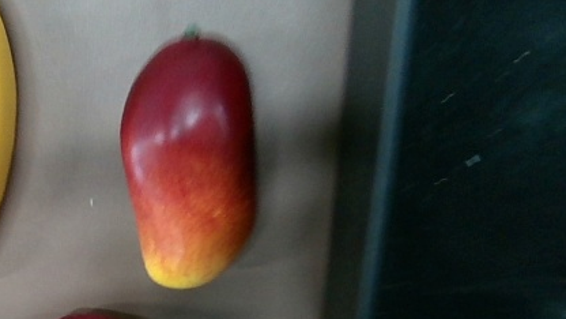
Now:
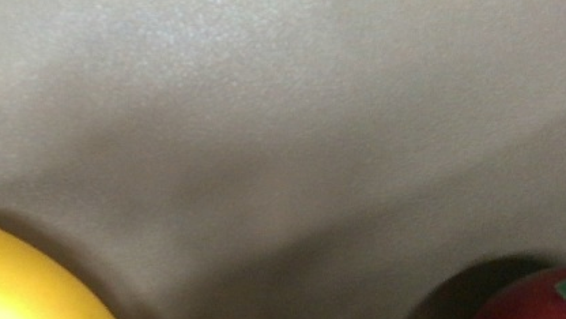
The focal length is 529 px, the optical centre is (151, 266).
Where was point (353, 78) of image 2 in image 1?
out of view
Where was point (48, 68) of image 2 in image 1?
out of view
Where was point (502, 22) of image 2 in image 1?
out of view
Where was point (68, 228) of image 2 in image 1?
out of view
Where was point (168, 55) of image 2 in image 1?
out of view
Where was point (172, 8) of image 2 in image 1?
out of view
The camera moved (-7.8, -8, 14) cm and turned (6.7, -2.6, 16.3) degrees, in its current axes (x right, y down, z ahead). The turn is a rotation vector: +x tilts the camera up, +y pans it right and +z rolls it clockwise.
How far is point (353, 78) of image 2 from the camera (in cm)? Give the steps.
Match in image 1: out of view, so can't triangulate
Estimated depth ~ 12.1 cm
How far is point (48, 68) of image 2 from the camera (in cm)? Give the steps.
Match in image 1: out of view, so can't triangulate
Estimated depth ~ 12.3 cm
